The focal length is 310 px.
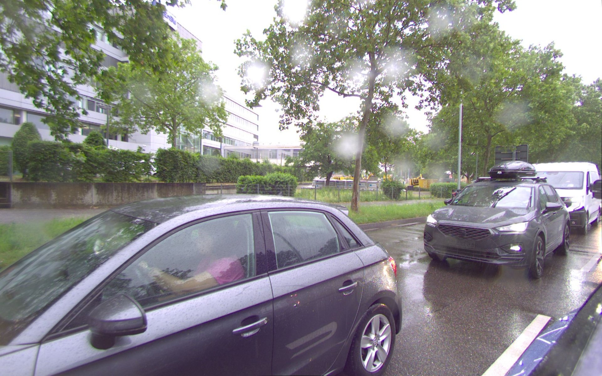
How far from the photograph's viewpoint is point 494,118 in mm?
23018

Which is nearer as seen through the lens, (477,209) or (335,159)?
(477,209)

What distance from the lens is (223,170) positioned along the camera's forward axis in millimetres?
23495

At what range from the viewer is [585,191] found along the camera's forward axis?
9.96 metres

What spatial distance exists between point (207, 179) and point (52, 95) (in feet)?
46.7

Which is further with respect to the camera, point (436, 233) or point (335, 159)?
point (335, 159)

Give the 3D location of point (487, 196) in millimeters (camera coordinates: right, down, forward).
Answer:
(4452, 282, 7278)

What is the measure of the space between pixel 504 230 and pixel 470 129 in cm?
2040

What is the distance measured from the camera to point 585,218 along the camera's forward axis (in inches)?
387

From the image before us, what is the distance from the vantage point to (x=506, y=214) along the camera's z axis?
208 inches

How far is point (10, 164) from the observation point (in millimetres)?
13200

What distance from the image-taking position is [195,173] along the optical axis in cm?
2034

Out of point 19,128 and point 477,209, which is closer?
point 477,209

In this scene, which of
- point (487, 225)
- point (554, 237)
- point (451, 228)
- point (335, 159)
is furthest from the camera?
point (335, 159)

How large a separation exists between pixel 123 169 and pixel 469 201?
1576cm

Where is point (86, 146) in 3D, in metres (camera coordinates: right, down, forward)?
(-12.00, -2.08, 17.70)

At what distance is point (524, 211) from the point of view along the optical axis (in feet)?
17.6

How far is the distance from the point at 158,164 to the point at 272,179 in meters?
7.66

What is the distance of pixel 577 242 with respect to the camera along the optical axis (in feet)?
27.8

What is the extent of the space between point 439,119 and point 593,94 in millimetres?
25269

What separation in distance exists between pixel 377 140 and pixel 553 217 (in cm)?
1043

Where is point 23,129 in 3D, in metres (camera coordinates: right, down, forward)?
(-12.56, -2.44, 14.28)

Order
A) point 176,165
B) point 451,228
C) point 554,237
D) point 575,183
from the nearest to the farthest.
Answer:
point 451,228
point 554,237
point 575,183
point 176,165
